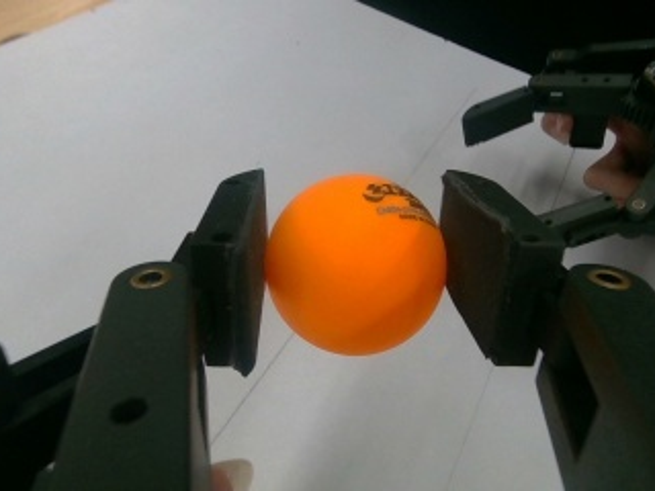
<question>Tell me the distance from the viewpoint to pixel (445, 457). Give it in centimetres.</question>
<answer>19.4 centimetres</answer>
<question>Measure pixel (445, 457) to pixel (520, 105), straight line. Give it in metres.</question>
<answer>0.191 metres</answer>
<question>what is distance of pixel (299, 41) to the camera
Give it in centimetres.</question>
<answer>39.5 centimetres</answer>
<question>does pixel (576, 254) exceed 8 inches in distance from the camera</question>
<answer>yes</answer>
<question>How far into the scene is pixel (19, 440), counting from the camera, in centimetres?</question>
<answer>6.1 centimetres</answer>
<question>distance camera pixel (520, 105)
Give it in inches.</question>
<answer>9.9 inches</answer>
